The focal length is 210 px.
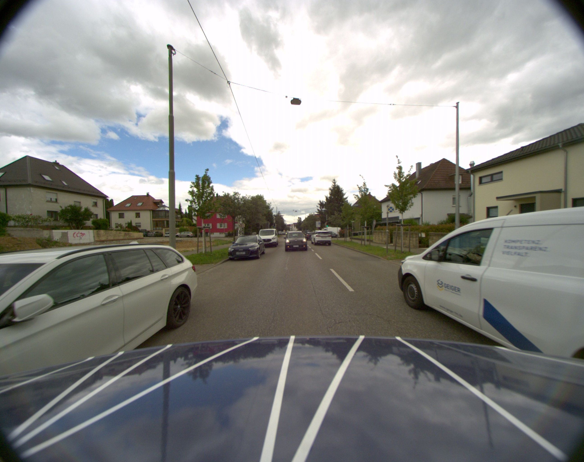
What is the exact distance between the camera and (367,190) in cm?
1792

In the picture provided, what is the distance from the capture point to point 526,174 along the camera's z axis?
15328 mm

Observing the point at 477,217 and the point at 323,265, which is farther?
the point at 477,217

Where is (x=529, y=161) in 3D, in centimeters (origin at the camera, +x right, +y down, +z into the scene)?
(1742, -527, 1513)

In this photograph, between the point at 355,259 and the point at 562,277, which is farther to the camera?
the point at 355,259

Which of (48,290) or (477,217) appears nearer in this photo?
(48,290)

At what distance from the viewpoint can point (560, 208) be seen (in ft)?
44.4

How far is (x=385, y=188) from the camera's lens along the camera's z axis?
40.7ft

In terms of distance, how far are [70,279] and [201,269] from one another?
7953 mm

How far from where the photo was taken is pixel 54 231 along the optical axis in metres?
28.3

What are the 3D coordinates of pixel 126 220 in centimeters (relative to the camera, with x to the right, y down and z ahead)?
(-4698, -375, 5790)

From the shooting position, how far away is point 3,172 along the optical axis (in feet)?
98.3

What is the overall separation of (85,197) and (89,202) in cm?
110

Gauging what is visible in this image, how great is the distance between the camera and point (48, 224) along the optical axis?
3061 cm

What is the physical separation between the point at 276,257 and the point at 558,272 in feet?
38.7

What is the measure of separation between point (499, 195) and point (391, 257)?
1388cm

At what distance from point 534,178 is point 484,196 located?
366cm

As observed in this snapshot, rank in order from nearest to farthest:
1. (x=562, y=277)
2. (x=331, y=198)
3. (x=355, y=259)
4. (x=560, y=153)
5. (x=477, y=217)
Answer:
(x=562, y=277)
(x=355, y=259)
(x=560, y=153)
(x=477, y=217)
(x=331, y=198)

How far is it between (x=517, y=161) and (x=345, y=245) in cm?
1472

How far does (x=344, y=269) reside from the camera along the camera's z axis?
8.83 m

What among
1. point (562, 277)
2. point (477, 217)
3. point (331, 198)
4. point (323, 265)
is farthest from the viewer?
point (331, 198)

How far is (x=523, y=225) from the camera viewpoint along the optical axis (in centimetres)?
1565

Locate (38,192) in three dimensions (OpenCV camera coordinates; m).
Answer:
(-36.54, -5.84, 29.40)
